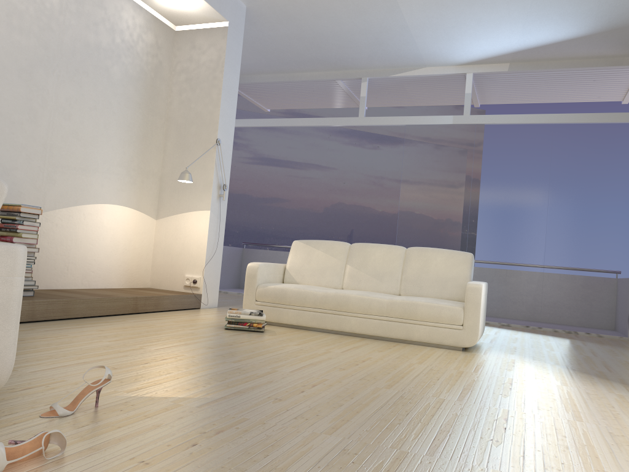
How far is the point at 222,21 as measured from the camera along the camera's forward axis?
615cm

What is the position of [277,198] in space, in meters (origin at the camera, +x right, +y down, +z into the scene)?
(-0.86, -0.89, 12.87)

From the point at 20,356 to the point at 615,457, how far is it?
272 cm

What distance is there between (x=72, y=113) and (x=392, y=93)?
17.7 ft

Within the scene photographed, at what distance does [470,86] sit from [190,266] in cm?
461

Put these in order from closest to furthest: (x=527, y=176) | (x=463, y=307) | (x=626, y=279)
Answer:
1. (x=463, y=307)
2. (x=626, y=279)
3. (x=527, y=176)

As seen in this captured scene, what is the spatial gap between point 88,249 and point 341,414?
394 centimetres

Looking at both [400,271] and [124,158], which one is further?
[124,158]

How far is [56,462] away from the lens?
1493 millimetres

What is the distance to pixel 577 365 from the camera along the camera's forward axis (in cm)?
421

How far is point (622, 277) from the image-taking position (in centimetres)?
683

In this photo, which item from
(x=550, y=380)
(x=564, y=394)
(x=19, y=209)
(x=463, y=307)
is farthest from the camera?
(x=463, y=307)

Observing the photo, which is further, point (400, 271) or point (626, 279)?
point (626, 279)

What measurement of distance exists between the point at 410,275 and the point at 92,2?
3.99m

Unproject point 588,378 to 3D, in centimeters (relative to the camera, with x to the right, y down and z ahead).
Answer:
(184, 95, 365)

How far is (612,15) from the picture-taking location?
594cm

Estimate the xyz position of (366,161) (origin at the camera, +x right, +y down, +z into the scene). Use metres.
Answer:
(1.30, -1.87, 13.63)

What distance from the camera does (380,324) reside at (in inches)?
184

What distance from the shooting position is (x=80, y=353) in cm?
301

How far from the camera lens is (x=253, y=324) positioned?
4484mm

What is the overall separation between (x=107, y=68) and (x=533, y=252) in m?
5.61

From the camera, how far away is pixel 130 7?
567 centimetres

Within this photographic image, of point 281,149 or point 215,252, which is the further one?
point 281,149
